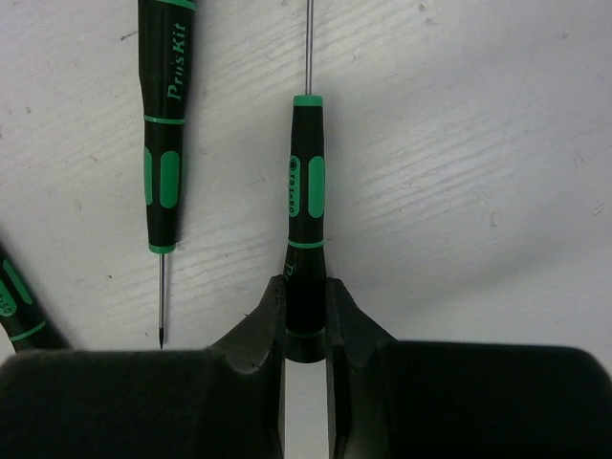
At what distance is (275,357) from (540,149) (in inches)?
4.69

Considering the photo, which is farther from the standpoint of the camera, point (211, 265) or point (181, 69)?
point (211, 265)

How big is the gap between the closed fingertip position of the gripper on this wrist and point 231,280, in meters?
0.031

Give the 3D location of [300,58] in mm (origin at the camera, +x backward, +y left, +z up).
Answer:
(-126, 3, 58)

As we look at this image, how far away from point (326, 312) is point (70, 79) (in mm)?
119

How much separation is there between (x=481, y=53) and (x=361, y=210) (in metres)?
0.067

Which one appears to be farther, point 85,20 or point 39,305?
point 39,305

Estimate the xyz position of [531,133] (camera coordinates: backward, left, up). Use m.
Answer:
(-0.132, -0.078, 0.035)

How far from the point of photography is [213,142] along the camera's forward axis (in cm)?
13.6

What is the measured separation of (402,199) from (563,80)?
6.6 cm

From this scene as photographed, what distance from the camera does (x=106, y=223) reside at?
0.482 ft

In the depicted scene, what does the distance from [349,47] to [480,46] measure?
43 millimetres

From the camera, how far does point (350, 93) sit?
12.9 centimetres

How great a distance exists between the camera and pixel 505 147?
134 mm

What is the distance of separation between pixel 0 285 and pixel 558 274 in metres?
0.222

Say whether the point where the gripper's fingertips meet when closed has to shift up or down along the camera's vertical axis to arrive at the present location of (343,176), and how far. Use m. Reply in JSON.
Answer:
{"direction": "up", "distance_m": 0.044}

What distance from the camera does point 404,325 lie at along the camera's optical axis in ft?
0.523

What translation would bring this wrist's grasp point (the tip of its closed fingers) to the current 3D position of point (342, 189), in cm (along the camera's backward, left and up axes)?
(0.8, -1.4, 3.9)

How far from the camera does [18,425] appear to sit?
0.102 feet

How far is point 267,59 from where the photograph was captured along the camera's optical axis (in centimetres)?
12.6

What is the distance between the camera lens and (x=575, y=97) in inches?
5.03

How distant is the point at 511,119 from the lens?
13.1 cm

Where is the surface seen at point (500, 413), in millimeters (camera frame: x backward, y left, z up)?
(-31, -16, -15)

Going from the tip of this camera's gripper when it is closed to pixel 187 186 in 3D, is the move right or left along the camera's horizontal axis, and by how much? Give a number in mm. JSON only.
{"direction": "left", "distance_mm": 44}
